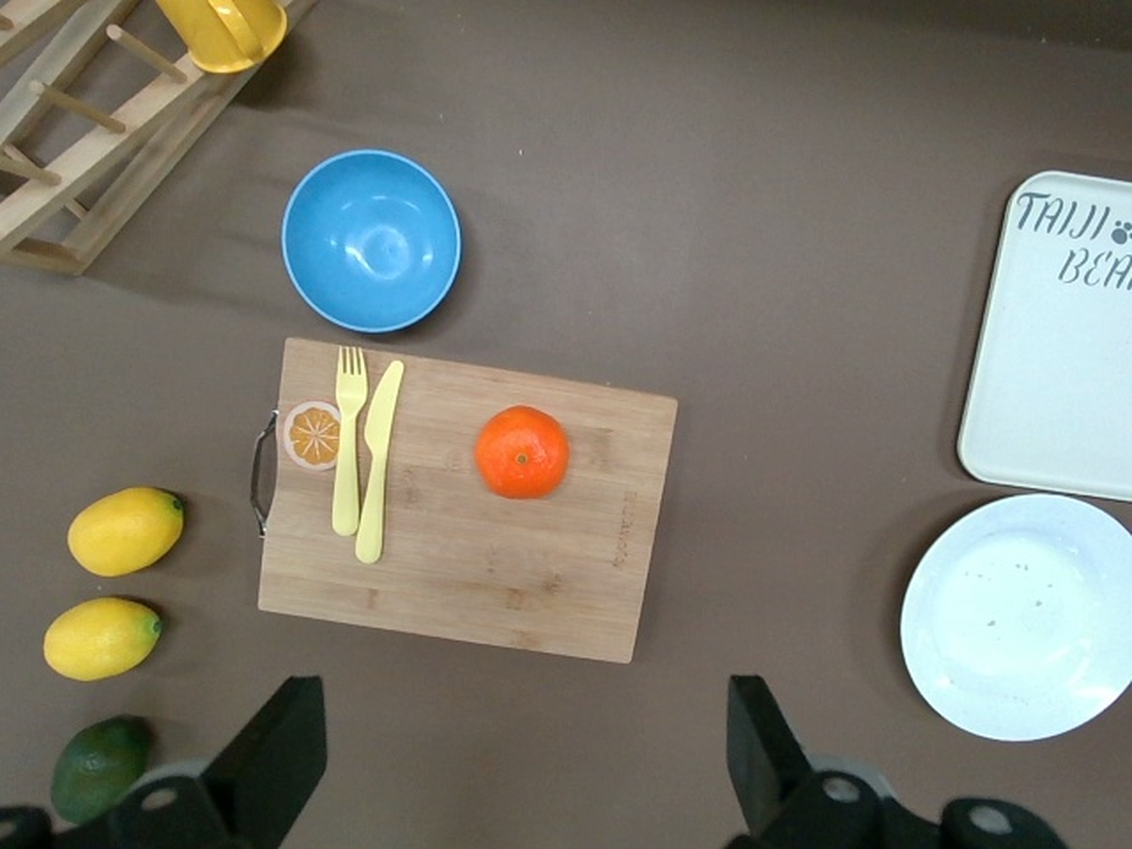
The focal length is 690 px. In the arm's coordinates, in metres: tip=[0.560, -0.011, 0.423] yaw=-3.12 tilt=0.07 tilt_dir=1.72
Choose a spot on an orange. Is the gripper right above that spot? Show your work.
Orange: at (520, 446)
Going straight down, the gripper lands at: (554, 437)
Error right in the image ≈ -0.025 m
Error up in the image ≈ -0.004 m
Image right, in the arm's axes = (cos(yaw), sin(yaw)) = (cos(-3.12), sin(-3.12)) = (-1.000, -0.022)
Image up, in the arm's axes = (-sin(yaw), cos(yaw)) = (0.022, -1.000)
Move = error right * image right + error up * image up = -0.025 * (-1.000, -0.022) + (-0.004) * (0.022, -1.000) = (0.025, 0.005) m
New position = tip + move = (0.560, -0.011) + (0.025, 0.005) = (0.585, -0.006) m
Length of the move = sqrt(0.025^2 + 0.005^2) = 0.025 m
Lined up (within 0.02 m)? 0.025 >= 0.02, so no
